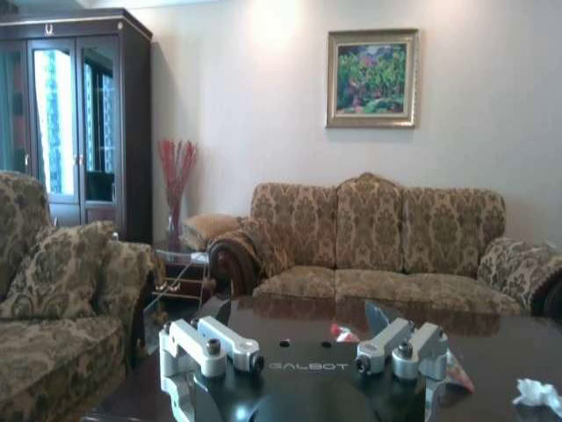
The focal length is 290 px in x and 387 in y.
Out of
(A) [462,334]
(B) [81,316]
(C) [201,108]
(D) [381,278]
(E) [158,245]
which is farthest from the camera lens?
(C) [201,108]

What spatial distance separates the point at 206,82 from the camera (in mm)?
2933

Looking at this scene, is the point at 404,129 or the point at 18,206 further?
the point at 404,129

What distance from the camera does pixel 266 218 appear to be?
2521mm

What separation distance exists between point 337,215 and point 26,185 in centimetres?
211.2

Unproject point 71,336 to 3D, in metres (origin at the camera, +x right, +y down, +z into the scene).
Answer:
(-0.887, 0.389, 1.191)

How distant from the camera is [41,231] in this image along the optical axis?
1.563 metres

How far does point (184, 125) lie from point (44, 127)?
1.328 metres

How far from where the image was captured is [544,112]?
2462mm

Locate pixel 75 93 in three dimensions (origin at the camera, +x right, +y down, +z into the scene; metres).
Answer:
(-1.961, -0.841, 2.684)

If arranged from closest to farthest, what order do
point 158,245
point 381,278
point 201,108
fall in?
point 381,278, point 158,245, point 201,108

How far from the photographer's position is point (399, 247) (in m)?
2.362

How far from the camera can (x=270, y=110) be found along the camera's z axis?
2.845 m

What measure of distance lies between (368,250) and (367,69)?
4.220 feet

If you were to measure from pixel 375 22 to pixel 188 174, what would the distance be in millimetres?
2122

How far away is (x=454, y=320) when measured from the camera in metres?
1.277

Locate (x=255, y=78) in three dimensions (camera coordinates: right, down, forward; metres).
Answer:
(-0.279, -1.004, 2.851)

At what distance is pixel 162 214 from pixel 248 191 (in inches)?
38.11

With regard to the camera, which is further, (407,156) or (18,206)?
(407,156)

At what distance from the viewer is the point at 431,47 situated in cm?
260.3

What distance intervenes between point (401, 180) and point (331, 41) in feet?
3.908

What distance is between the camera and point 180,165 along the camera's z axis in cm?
291.2
